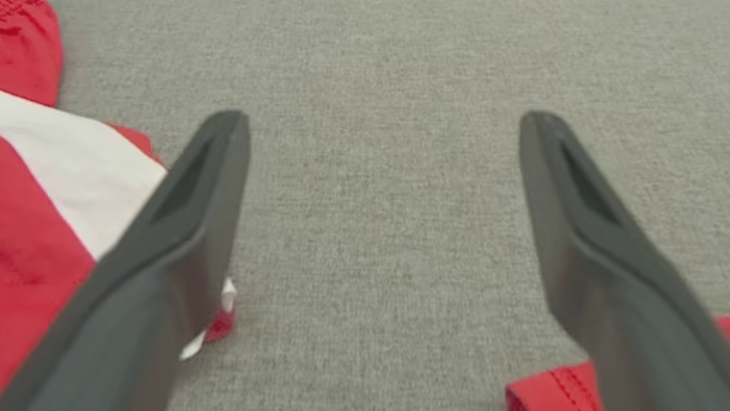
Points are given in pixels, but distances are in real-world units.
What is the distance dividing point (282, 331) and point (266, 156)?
78 mm

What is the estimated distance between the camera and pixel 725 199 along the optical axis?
25.2 cm

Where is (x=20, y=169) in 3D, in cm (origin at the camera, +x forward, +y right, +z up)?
(23.4, -11.8, 1.2)

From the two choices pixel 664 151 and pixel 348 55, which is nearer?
pixel 664 151

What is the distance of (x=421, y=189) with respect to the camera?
0.254 m

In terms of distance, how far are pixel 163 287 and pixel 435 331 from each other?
0.146 metres

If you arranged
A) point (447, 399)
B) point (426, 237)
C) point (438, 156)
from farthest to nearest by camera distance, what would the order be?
point (438, 156) > point (426, 237) > point (447, 399)

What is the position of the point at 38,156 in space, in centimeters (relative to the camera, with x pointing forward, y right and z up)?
(23.9, -11.4, 1.7)

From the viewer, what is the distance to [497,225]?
242mm

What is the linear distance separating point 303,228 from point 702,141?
0.541 feet

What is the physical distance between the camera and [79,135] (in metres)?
0.250

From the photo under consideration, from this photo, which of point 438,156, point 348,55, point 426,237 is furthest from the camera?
point 348,55

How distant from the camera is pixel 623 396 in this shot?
0.076m

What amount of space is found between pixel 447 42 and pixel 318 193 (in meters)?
0.123

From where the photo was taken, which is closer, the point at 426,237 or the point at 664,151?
the point at 426,237

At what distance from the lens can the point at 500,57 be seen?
0.320 m

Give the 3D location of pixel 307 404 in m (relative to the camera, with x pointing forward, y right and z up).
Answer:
(0.198, -0.016, -0.054)

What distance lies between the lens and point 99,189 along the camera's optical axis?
9.24 inches

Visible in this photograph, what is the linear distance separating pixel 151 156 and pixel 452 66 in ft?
0.468

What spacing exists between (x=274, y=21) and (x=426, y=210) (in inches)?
6.01

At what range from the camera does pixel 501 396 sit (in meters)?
0.201

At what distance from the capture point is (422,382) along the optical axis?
0.203 metres

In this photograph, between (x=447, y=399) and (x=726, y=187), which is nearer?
(x=447, y=399)
